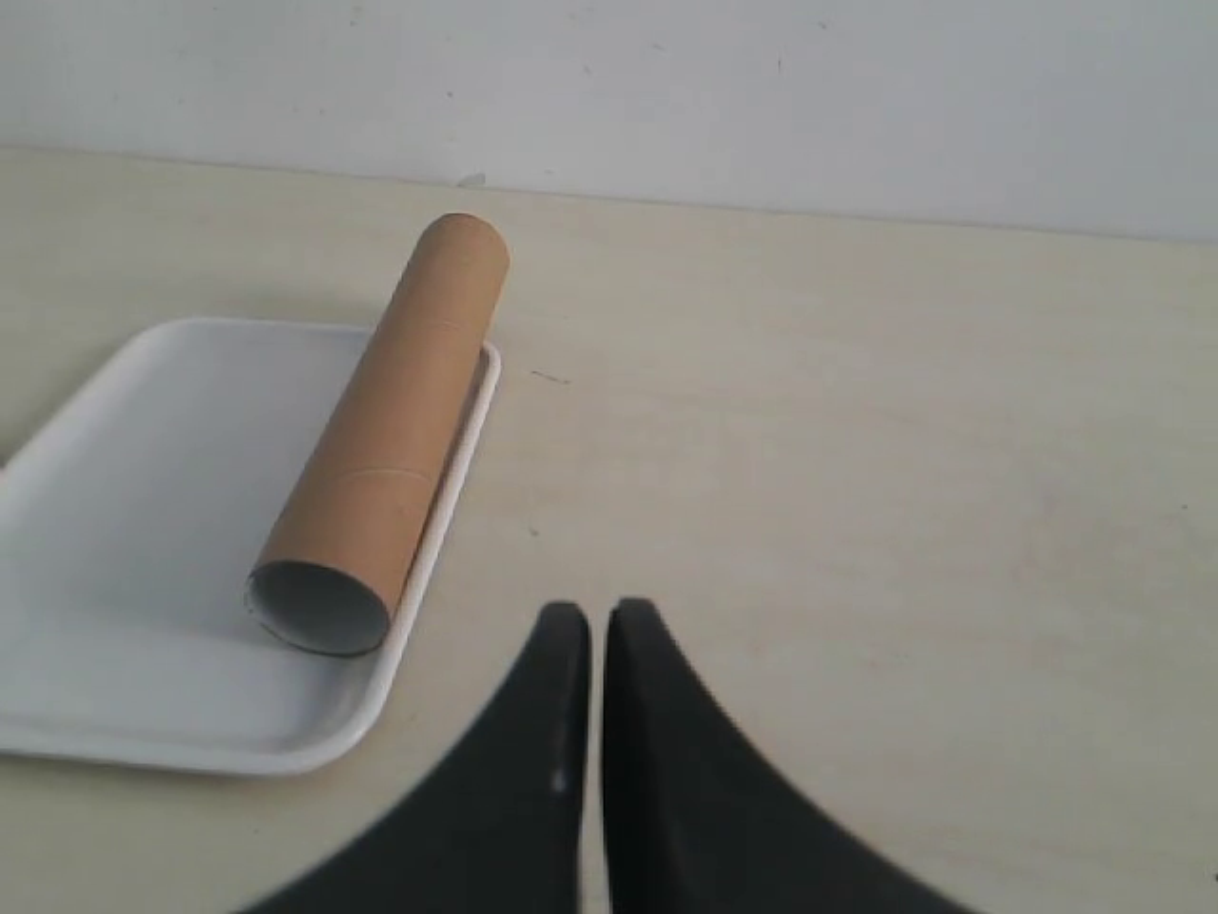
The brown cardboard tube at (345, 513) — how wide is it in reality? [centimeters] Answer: Best guess: 4.8 centimeters.
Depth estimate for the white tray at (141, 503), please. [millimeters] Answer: 403 millimeters, roughly.
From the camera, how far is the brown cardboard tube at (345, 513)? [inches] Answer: Roughly 13.0 inches.
